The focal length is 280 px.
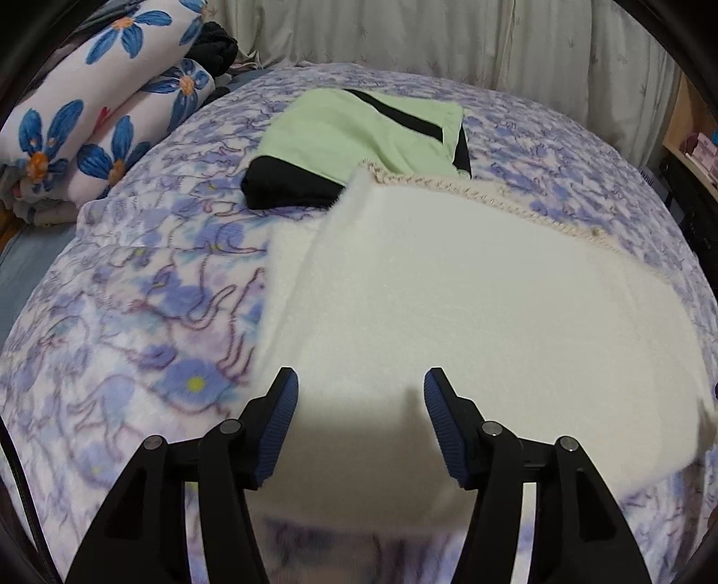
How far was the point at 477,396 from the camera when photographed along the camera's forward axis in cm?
15.5

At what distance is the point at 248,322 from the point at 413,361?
0.393ft

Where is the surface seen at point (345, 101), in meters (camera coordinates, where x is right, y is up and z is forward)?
(-0.018, 0.325, 0.357)

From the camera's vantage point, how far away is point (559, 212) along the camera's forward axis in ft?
0.987

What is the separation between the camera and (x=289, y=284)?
7.24 inches

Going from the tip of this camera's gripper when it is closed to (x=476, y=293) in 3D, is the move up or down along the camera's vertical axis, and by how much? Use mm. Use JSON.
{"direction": "up", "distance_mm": 44}

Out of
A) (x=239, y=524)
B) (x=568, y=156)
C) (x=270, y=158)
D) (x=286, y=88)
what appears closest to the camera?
(x=239, y=524)

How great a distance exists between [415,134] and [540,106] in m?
0.898

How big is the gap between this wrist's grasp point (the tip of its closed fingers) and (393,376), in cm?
3.9

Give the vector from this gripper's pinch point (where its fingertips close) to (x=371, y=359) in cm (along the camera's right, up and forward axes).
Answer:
(0.9, 0.2, 3.6)

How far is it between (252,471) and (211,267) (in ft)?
0.673

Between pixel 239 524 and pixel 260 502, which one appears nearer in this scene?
pixel 239 524

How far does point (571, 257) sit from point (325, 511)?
304mm

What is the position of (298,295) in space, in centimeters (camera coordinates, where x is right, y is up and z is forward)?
(-3.9, 0.6, 18.0)

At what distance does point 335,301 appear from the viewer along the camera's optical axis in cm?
18.2

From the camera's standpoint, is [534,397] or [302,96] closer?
[534,397]

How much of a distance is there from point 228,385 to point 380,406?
9.9cm

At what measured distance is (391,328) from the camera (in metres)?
0.177

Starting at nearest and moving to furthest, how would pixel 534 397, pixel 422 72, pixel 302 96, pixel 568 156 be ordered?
pixel 534 397, pixel 302 96, pixel 568 156, pixel 422 72

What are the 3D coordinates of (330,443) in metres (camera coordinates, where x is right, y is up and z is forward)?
(-0.015, -0.075, 0.138)

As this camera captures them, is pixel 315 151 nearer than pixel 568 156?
Yes

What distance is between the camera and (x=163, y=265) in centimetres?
22.1

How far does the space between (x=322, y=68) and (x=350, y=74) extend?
0.158 m

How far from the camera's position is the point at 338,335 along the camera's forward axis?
0.567ft

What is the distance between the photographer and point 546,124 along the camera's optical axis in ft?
1.836

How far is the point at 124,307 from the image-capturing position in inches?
7.47

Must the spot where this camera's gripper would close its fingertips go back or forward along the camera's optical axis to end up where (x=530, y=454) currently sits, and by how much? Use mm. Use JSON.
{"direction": "back", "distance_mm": 66}
